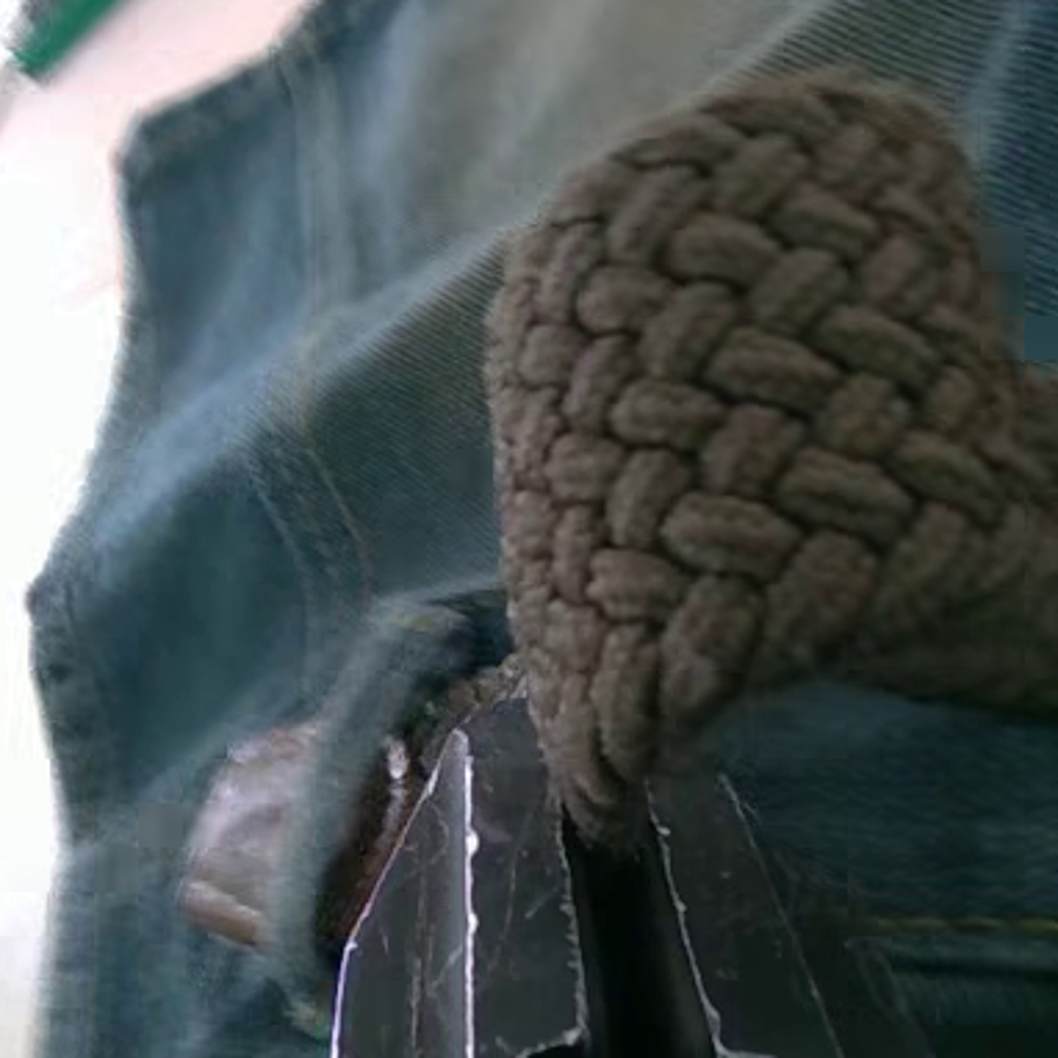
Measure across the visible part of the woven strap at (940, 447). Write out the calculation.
True size ≈ 4.5 cm
Opposite edges: (892, 91), (975, 698)
Size in the image = sqrt((975 - 892)^2 + (698 - 91)^2) = 613 px
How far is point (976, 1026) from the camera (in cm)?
9.1
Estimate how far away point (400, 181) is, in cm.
22.7
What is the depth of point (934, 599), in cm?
6.2
